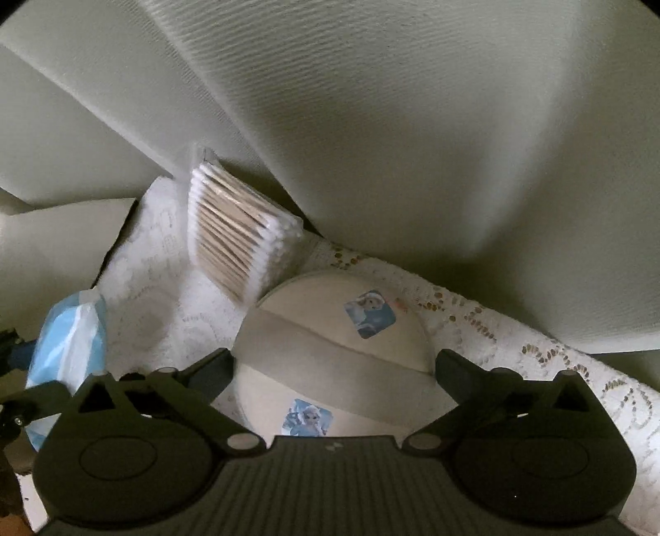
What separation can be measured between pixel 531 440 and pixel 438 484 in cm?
2.6

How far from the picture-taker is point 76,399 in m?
0.06

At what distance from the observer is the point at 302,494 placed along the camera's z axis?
44 mm

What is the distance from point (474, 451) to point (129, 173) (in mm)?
317

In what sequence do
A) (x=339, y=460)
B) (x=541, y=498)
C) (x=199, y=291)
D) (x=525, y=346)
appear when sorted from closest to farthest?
(x=541, y=498) < (x=339, y=460) < (x=525, y=346) < (x=199, y=291)

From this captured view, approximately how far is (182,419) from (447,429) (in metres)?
0.06

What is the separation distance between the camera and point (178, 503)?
3.8 centimetres

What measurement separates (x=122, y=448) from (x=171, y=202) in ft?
0.79

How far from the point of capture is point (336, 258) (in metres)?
0.19

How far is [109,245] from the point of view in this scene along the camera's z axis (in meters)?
0.23

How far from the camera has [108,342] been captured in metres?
0.21

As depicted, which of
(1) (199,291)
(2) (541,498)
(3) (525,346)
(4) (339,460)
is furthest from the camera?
(1) (199,291)

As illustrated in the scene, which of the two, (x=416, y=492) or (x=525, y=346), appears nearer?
(x=416, y=492)

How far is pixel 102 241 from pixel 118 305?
0.219 ft

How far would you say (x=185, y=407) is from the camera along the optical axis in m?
0.07

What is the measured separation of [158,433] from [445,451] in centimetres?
6.2

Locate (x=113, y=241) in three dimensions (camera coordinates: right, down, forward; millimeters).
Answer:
(-201, -40, 235)

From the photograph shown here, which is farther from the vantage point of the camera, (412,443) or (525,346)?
(525,346)

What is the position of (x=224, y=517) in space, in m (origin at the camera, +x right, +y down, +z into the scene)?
(-0.017, 0.038, 0.037)

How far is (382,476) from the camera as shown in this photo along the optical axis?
4.8cm

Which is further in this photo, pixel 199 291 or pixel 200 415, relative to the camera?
pixel 199 291

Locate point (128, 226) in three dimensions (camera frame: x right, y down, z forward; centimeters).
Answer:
(-18.8, -5.5, 24.3)

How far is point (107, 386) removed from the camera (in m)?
0.07
